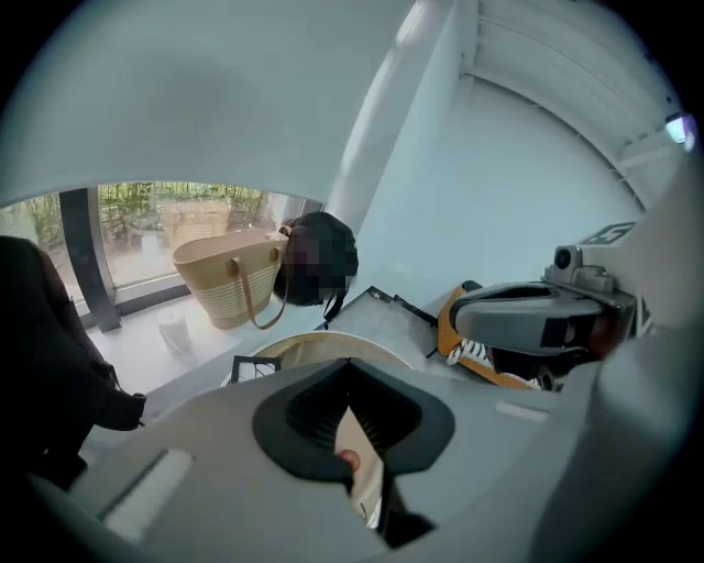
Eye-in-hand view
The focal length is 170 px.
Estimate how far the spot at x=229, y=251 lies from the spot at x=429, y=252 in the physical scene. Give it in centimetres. roughly 168.9 centimeters
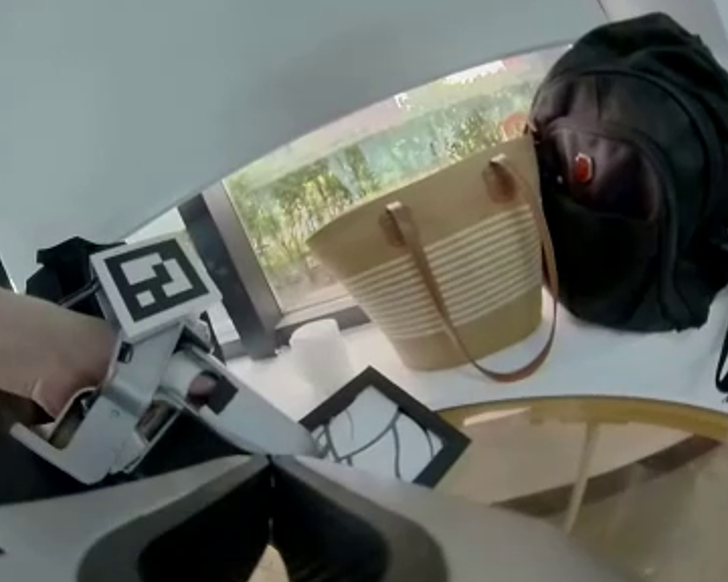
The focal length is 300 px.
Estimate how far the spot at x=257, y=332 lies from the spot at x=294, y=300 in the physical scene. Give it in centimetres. roughly 15.4 centimeters
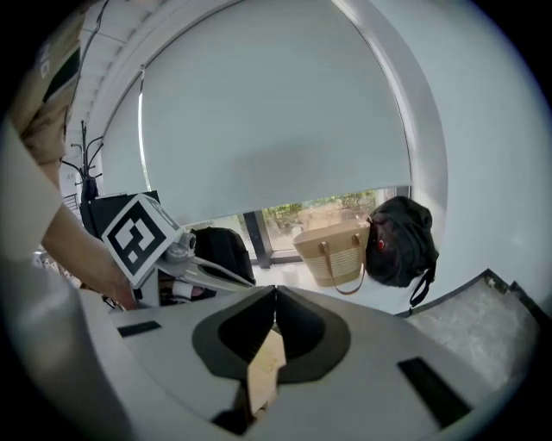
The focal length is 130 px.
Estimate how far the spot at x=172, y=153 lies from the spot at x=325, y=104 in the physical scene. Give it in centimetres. roughly 90.9 centimeters
